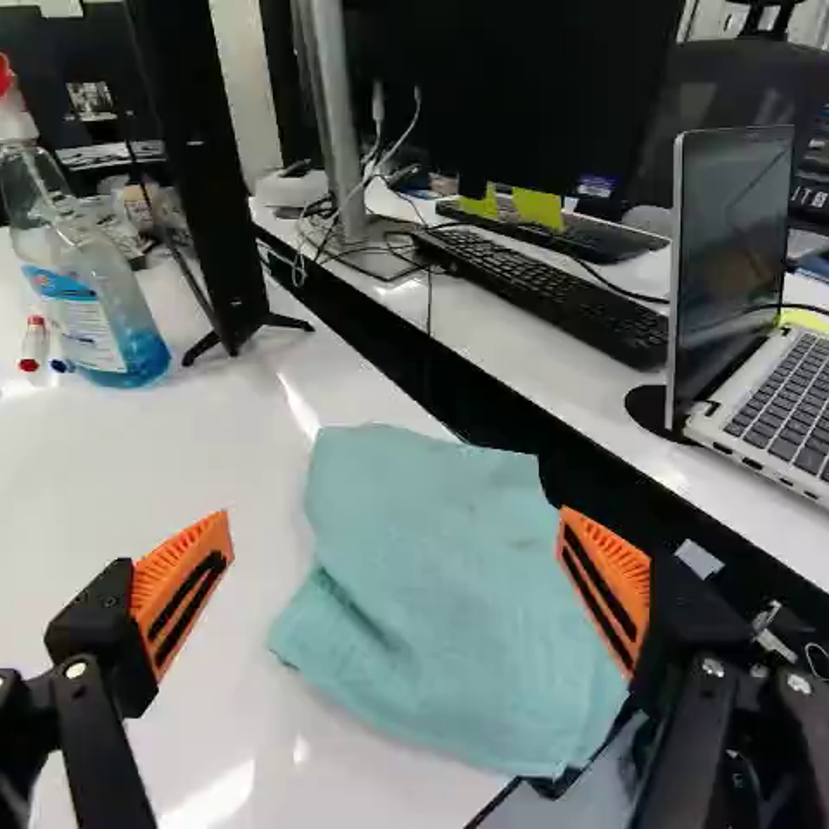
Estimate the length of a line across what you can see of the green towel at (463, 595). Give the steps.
Real span ~ 19.5 cm
Edge pixels: (428, 747), (497, 451)
Span in pixels = sqrt((497 - 428)**2 + (747 - 451)**2) = 304 px
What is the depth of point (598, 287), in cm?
54.7
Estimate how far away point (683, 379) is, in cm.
34.3
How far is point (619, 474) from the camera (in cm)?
34.6
